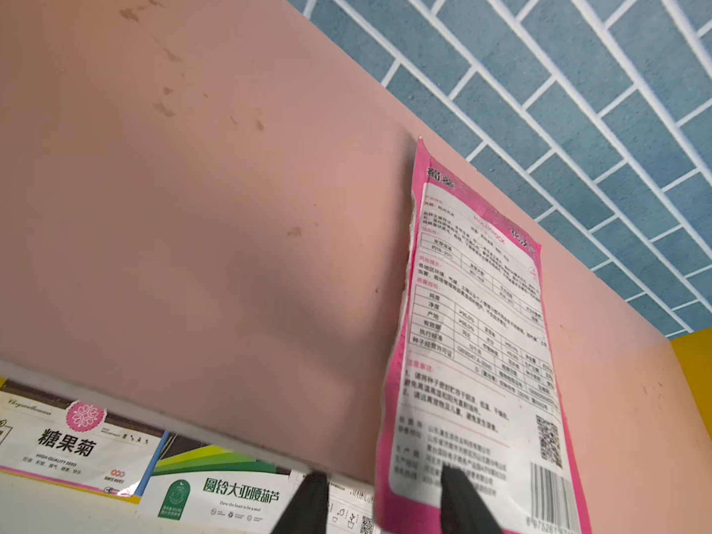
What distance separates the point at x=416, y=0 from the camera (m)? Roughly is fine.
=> In camera coordinates, the point at x=416, y=0 has a depth of 0.31 m.
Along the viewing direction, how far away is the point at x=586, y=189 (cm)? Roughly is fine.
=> Seen from the camera, the point at x=586, y=189 lies at a depth of 38 cm.
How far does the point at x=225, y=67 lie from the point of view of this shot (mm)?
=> From the viewpoint of this photo, the point at x=225, y=67 is 143 mm away.
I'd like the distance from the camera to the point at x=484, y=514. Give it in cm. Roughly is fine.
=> The depth of the point at x=484, y=514 is 7 cm.
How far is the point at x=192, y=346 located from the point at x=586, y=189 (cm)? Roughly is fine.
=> Measured in 3D, the distance from the point at x=192, y=346 to the point at x=586, y=189 is 44 cm.
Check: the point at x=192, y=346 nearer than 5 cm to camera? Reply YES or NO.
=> NO.
